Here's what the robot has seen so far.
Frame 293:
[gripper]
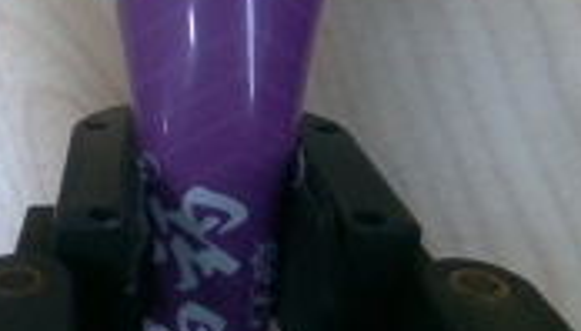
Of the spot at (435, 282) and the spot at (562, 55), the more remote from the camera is the spot at (562, 55).
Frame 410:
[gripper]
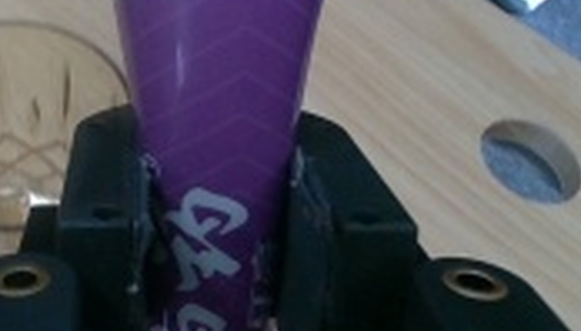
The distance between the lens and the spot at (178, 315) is 0.090 meters.
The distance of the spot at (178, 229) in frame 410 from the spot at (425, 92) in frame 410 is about 0.328 meters.
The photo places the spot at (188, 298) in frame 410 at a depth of 0.090 meters.
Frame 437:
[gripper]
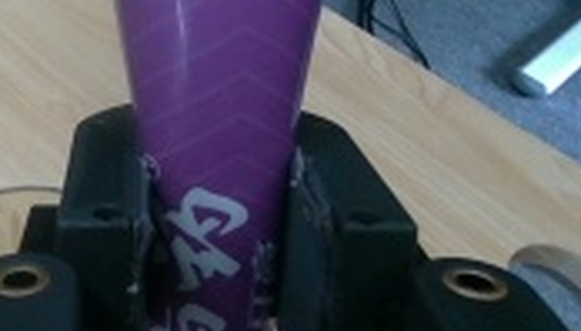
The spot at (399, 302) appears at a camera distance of 0.080 meters.
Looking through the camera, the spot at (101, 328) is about 0.076 meters away.
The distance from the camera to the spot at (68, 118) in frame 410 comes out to 0.269 meters.
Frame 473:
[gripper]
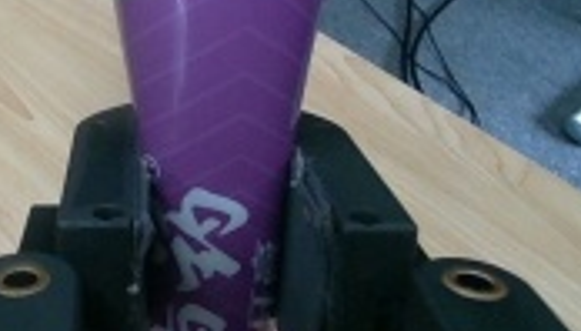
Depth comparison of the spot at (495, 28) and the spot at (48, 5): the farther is the spot at (495, 28).
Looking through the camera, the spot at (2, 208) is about 0.355 meters away.
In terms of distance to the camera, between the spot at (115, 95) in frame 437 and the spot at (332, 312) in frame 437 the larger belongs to the spot at (115, 95) in frame 437.
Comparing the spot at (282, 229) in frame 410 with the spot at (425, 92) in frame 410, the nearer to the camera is the spot at (282, 229) in frame 410.
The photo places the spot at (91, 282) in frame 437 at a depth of 0.075 meters.
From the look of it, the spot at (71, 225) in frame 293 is 0.072 meters from the camera.
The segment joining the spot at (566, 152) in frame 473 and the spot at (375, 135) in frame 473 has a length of 1.025 meters.
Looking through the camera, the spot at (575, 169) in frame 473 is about 1.358 meters away.
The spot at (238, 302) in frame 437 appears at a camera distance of 0.092 meters.
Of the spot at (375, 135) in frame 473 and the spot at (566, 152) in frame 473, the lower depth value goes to the spot at (375, 135) in frame 473.
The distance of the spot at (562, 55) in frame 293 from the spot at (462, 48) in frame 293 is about 0.020 meters.
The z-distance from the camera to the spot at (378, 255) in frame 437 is 0.079 meters.
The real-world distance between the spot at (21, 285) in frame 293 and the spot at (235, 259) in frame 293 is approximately 0.026 meters.
